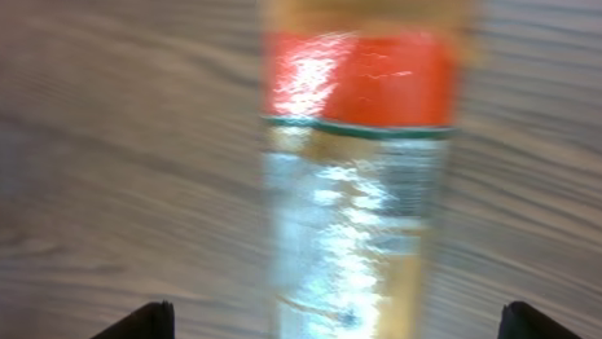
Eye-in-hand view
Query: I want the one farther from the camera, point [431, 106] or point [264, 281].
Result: point [264, 281]
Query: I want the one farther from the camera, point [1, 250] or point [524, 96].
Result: point [1, 250]
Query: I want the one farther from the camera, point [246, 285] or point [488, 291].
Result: point [246, 285]
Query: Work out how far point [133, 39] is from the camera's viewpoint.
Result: 24.1 cm
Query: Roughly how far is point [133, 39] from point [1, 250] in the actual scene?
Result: 21.4 cm
